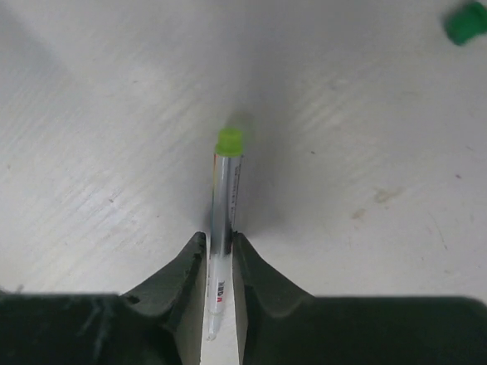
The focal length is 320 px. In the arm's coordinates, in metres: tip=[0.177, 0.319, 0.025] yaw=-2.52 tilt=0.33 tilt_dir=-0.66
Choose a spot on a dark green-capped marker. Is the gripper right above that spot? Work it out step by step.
Dark green-capped marker: pixel (465, 23)
Going straight down, the gripper lands at: (219, 237)
Error right in the image: about 0.072 m
Error up in the image: about 0.089 m
Image right, in the arm's axes = (cos(yaw), sin(yaw)) = (cos(-2.52), sin(-2.52)) = (-0.813, -0.582)
Image up, in the arm's axes = (-sin(yaw), cos(yaw)) = (0.582, -0.813)
Move = error right * image right + error up * image up = 0.072 * (-0.813, -0.582) + 0.089 * (0.582, -0.813) = (-0.007, -0.114) m
Goal = tip + move = (0.177, 0.319) + (-0.007, -0.114) = (0.170, 0.205) m
Length of the move = sqrt((-0.007)^2 + (-0.114)^2) = 0.114 m
Lined up (within 0.02 m)? 0.114 >= 0.02, so no
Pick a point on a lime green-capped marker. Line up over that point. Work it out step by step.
Lime green-capped marker: pixel (230, 147)
Going straight down, the gripper lands at: (219, 237)
Error right in the image: about 0.004 m
Error up in the image: about 0.045 m
Image right, in the arm's axes = (cos(yaw), sin(yaw)) = (cos(-2.52), sin(-2.52)) = (-0.813, -0.582)
Image up, in the arm's axes = (-sin(yaw), cos(yaw)) = (0.582, -0.813)
Move = error right * image right + error up * image up = 0.004 * (-0.813, -0.582) + 0.045 * (0.582, -0.813) = (0.023, -0.039) m
Goal = tip + move = (0.177, 0.319) + (0.023, -0.039) = (0.200, 0.280) m
Length of the move = sqrt(0.023^2 + (-0.039)^2) = 0.045 m
Lined up to begin with (within 0.02 m)? 0.045 >= 0.02, so no
